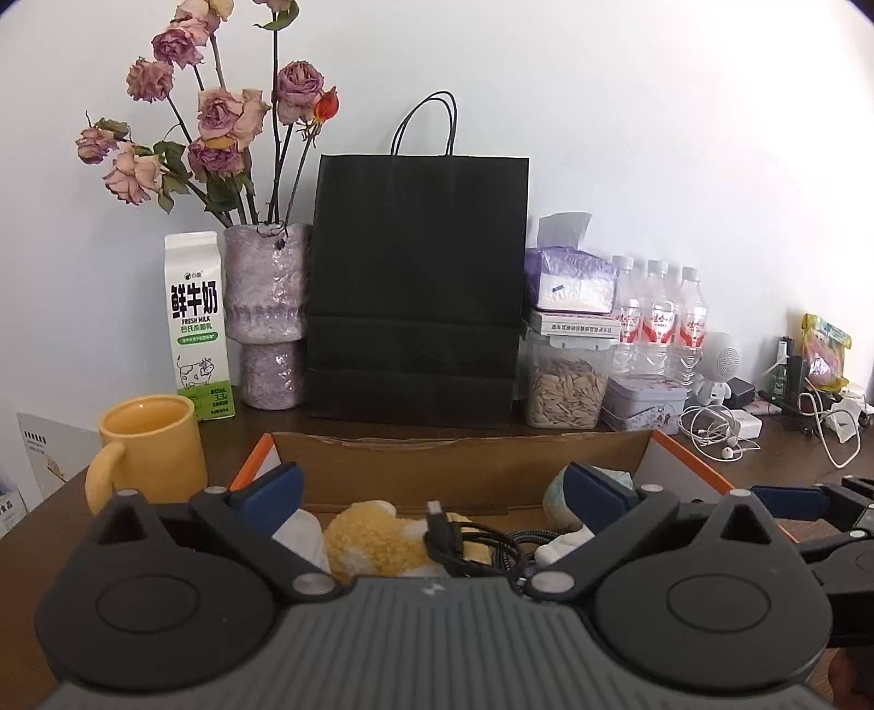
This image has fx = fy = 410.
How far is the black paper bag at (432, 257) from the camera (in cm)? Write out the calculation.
True size ≈ 24.8 cm
Edges: (310, 251), (523, 263)
Size in pixels = √((523 - 310)² + (263 - 251)²) = 213 px
Distance = focal length × true size / size in pixels = 410 × 24.8 / 213 = 47.7 cm
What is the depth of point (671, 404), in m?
0.470
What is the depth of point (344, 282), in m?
0.465
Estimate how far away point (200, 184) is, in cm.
46.1
